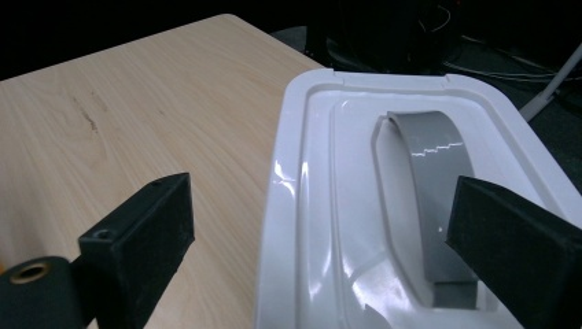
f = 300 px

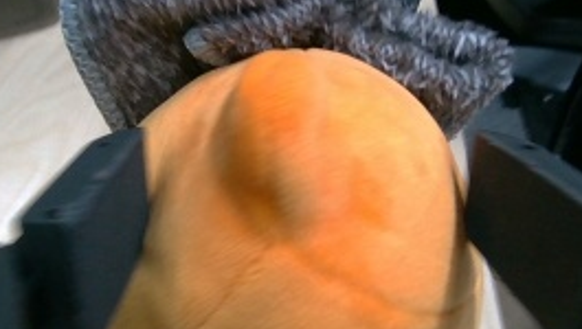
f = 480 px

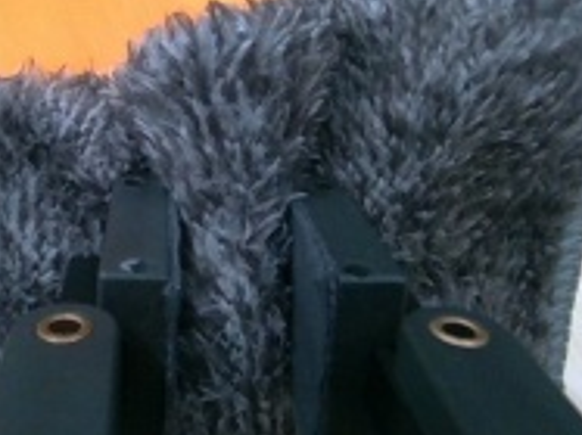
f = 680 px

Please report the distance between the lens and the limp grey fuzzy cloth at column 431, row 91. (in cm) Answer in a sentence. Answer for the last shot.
It's roughly 9.0 cm from the lens.

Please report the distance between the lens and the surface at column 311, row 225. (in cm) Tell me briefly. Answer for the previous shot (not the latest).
7.9 cm, roughly.

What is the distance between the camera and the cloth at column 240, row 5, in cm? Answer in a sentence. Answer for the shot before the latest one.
The cloth at column 240, row 5 sits about 11.7 cm away.

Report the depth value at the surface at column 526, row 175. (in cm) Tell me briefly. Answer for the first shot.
18.2 cm from the camera.

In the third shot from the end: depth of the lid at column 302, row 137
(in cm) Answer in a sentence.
I'd estimate 19.2 cm.

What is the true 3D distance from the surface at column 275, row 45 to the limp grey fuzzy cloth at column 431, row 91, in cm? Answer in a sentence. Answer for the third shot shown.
It comes to 2.2 cm.

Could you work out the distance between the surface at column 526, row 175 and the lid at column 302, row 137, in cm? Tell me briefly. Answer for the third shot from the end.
Straight line: 14.0 cm.

